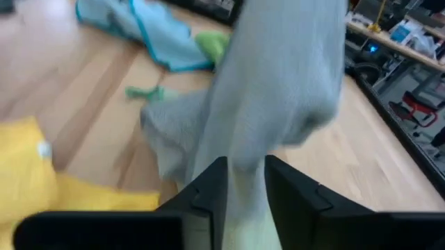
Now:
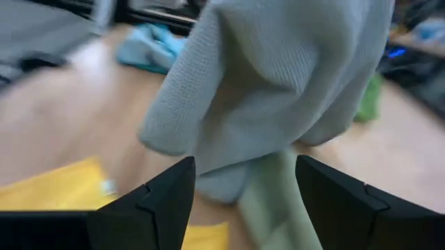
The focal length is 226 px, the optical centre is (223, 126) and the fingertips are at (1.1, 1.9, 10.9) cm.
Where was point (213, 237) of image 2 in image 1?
[142, 205]
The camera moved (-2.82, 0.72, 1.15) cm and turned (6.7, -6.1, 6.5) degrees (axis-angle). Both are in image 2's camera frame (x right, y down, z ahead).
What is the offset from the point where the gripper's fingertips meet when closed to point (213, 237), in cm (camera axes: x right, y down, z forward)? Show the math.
Match in image 1: (142, 205)
Lens distortion: small
With the camera's turn undone = (142, 205) rotated by (-6.7, 6.1, -6.5) degrees = (176, 241)
Shift in x = 176 - 213 = -37 px
Pixels from centre = 176 - 223 = -47 px
Depth = (focal length × move right - pixels from centre × move ahead) / shift = (226 × (-2.82) - (-47) × 1.15) / (-37) = (-637.32 - (-54.05)) / (-37) = -583.27 / (-37) = 15.8 cm
Right of the camera = (x - centre x) × depth / focal length = (213 - 223) × 15.8 / 226 = -0.7 cm
Down from the camera = (y - centre y) × depth / focal length = (237 - 126) × 15.8 / 226 = 7.8 cm
Offset = (right, down, depth) - fingertips = (-0.7, 7.8, 15.8) - (1.1, 1.9, 10.9) = (-1.8, 5.9, 4.9) cm
Between the fingers? no
